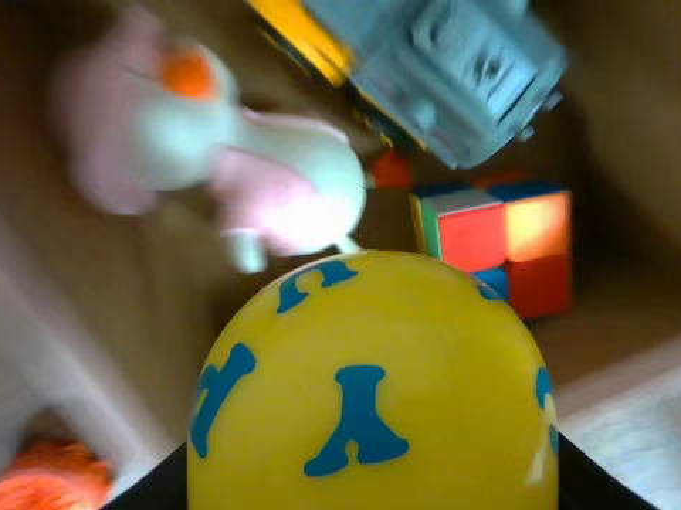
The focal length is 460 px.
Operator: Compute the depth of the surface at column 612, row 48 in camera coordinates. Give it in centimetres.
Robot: It's about 15.1cm away.
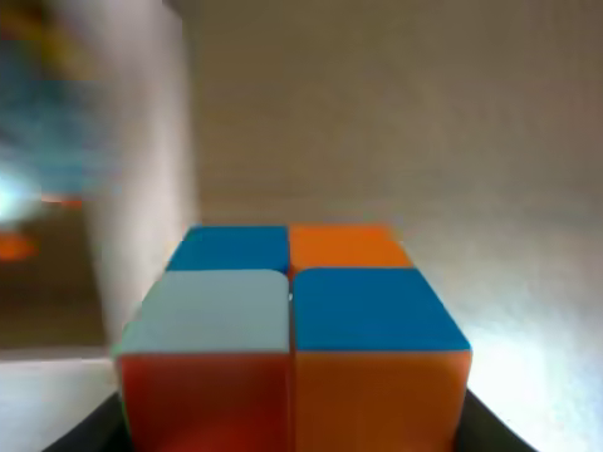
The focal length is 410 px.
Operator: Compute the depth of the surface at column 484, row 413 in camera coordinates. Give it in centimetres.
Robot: It's about 6.6cm away.
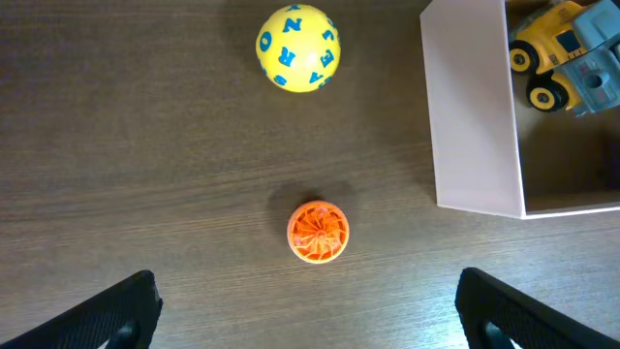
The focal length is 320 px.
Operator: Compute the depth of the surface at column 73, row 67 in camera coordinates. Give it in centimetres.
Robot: It's about 26.5cm away.
